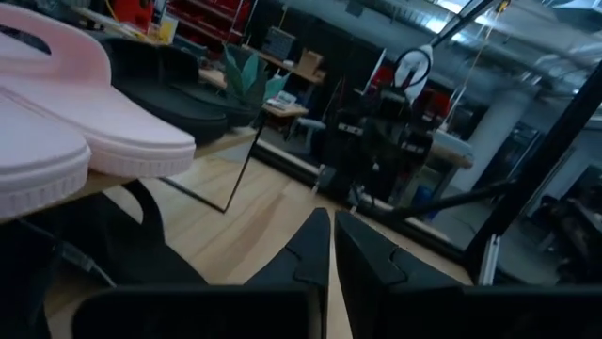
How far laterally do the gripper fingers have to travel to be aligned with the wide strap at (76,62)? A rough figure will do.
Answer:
left: 8 in
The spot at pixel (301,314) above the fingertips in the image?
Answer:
no
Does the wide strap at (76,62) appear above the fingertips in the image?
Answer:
yes
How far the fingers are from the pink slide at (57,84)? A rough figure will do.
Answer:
10 in
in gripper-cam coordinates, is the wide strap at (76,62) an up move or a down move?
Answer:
up
